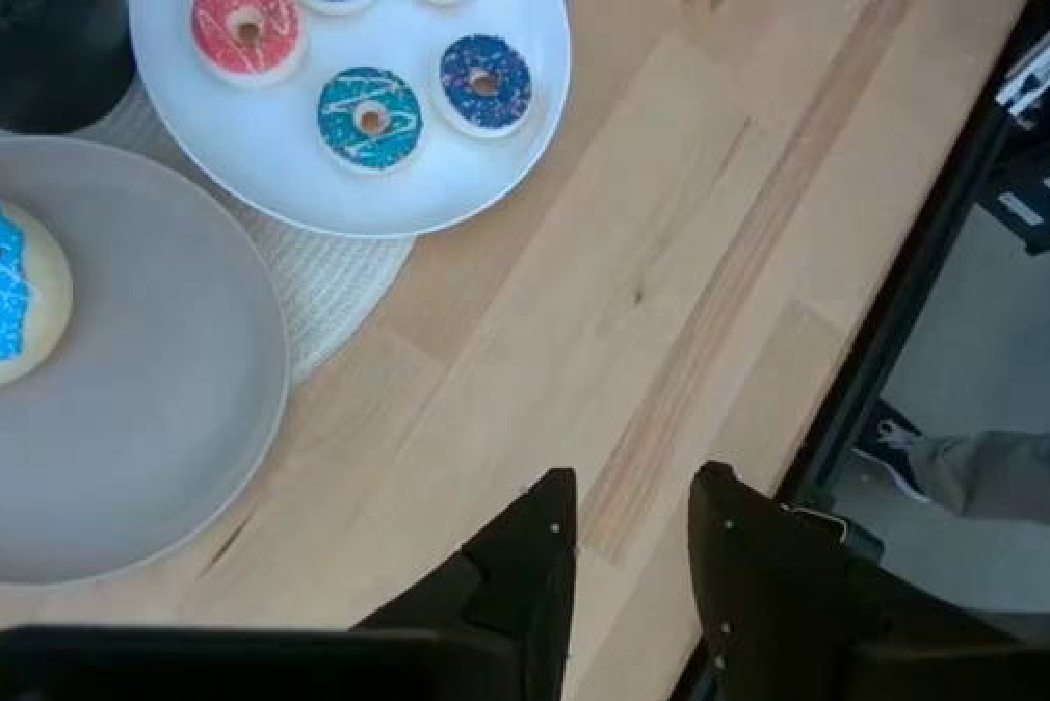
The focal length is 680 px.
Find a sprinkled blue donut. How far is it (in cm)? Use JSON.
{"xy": [366, 90], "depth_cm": 31.2}
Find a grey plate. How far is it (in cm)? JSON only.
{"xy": [53, 477], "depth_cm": 28.9}
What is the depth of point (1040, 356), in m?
1.479
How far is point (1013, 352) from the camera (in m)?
1.461
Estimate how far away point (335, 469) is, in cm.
32.1
